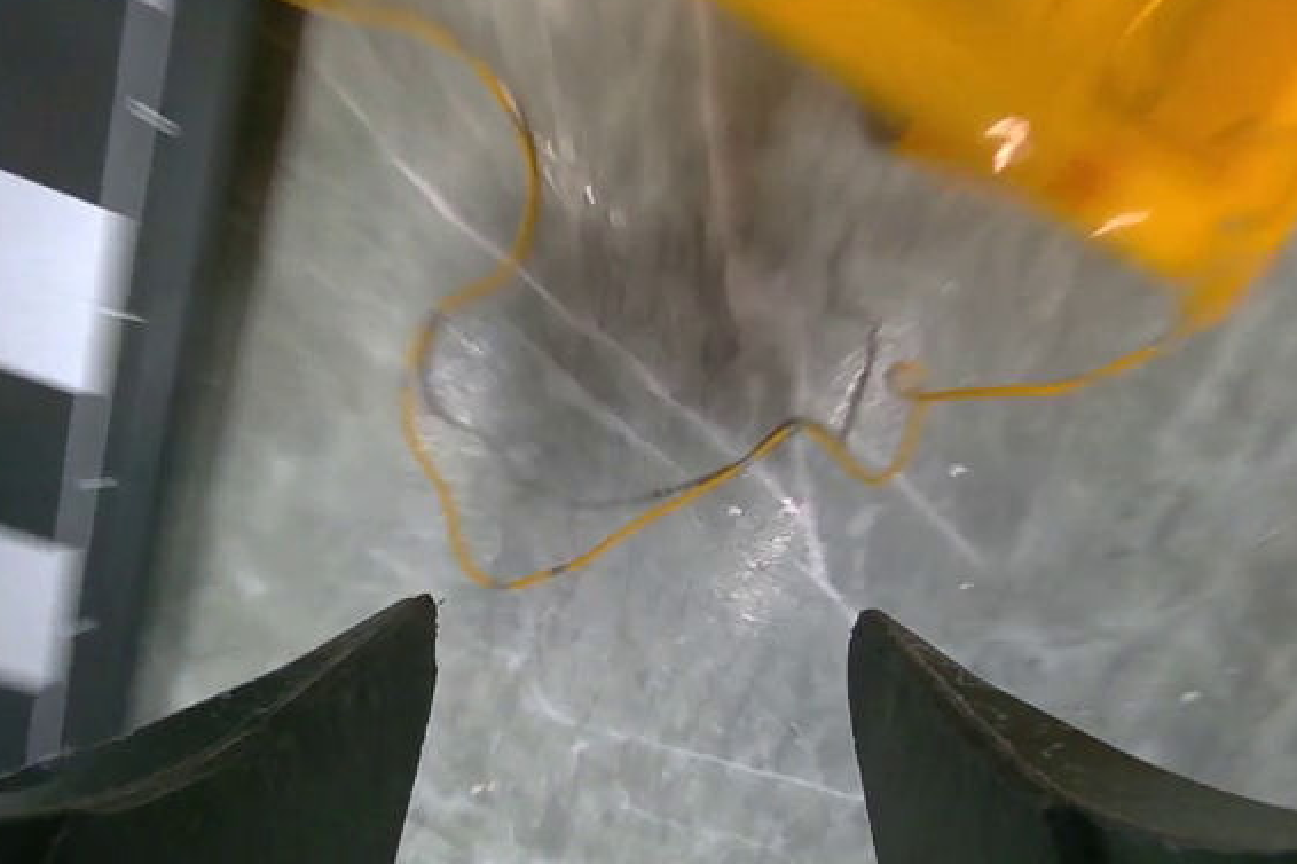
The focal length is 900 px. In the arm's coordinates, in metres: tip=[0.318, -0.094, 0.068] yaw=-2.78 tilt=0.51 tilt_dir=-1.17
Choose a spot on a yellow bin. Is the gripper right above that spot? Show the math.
Yellow bin: pixel (1172, 108)
Where the gripper would land: (659, 509)
Offset right in the image ≈ 0.090 m
Offset up in the image ≈ 0.082 m
Image right, in the arm's axes = (cos(yaw), sin(yaw)) = (cos(-2.78), sin(-2.78)) = (-0.935, -0.354)
Image up, in the arm's axes = (-sin(yaw), cos(yaw)) = (0.354, -0.935)
Move = offset right * image right + offset up * image up = 0.090 * (-0.935, -0.354) + 0.082 * (0.354, -0.935) = (-0.055, -0.109) m
Target = tip + move = (0.318, -0.094) + (-0.055, -0.109) = (0.263, -0.203) m
Length of the move = sqrt((-0.055)^2 + (-0.109)^2) = 0.122 m
Lined up (within 0.02 m)? 0.122 >= 0.02, so no
